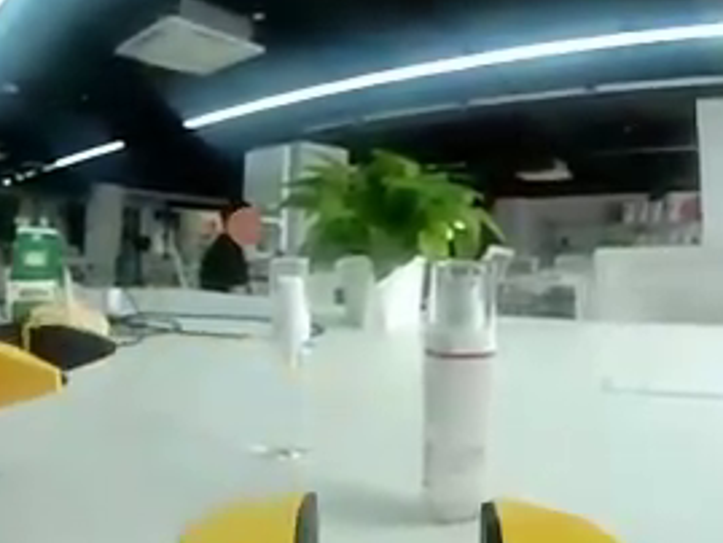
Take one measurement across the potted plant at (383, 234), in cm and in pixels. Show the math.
Physical size: about 26.5 cm
Edges: (334, 264), (466, 186)
Size in pixels = sqrt((466 - 334)^2 + (264 - 186)^2) = 153 px
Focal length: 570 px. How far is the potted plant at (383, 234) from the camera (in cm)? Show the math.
Depth = focal length * physical size / size in pixels = 570 * 26.5 / 153 = 98.7 cm
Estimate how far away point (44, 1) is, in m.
3.140
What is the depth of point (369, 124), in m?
5.414
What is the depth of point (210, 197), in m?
5.440
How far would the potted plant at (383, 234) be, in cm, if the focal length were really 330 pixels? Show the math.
Depth = focal length * physical size / size in pixels = 330 * 26.5 / 153 = 57.2 cm
